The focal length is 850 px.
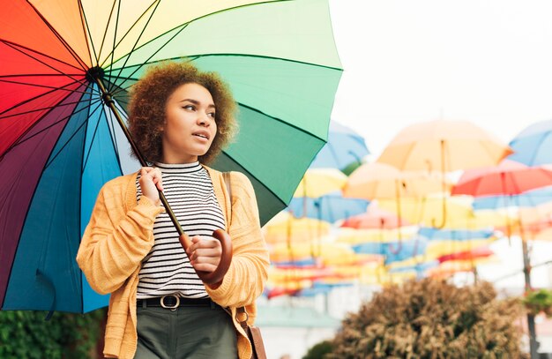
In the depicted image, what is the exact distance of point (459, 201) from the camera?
654 inches

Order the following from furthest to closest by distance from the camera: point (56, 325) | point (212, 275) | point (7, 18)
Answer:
1. point (56, 325)
2. point (7, 18)
3. point (212, 275)

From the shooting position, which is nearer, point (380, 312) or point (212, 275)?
point (212, 275)

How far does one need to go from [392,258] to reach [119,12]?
20031mm

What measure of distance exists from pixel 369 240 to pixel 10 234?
1718cm

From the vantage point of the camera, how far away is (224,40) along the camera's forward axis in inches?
147

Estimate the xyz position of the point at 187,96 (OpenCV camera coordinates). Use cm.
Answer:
(-34, -32, 326)

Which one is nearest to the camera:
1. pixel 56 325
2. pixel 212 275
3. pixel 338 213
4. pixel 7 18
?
pixel 212 275

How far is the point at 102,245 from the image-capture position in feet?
9.66

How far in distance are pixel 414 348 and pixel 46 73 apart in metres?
5.52

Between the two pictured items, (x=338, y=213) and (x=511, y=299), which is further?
(x=338, y=213)

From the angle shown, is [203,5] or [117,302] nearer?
[117,302]

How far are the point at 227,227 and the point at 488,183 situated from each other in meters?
10.2

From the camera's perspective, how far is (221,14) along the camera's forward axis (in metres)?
3.68

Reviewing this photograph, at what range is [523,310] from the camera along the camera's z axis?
9.12 meters

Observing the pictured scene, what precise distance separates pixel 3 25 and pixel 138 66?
1.83ft

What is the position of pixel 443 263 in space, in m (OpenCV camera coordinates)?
(4.58, 2.30, 23.41)

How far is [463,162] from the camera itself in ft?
39.1

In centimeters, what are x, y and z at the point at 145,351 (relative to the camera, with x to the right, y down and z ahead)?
(-44, 59, 291)

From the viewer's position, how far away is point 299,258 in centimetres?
2122

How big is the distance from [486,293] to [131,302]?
6.34m

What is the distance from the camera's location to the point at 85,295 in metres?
3.97

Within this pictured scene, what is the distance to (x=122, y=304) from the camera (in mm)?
2932
